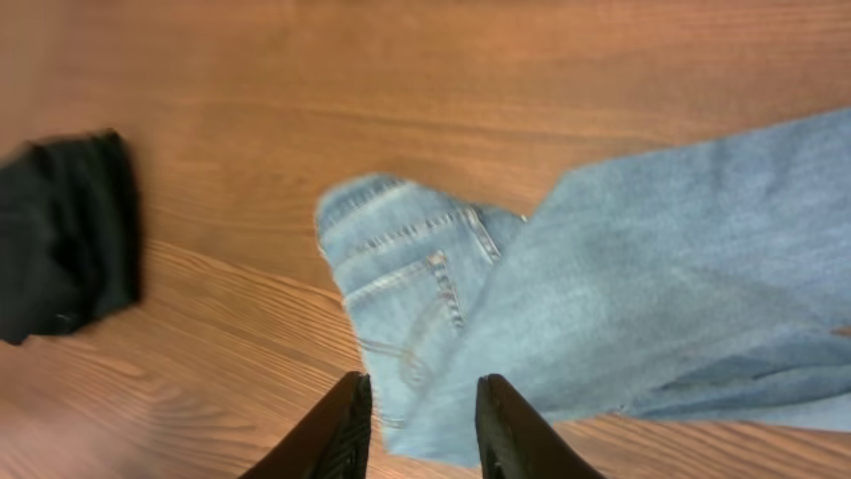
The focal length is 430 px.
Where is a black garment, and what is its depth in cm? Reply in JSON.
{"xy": [69, 198], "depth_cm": 55.4}
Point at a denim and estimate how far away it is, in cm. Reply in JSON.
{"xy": [652, 304], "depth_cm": 34.9}
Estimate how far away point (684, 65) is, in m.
0.402
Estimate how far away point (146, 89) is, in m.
0.661
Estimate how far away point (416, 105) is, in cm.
49.1
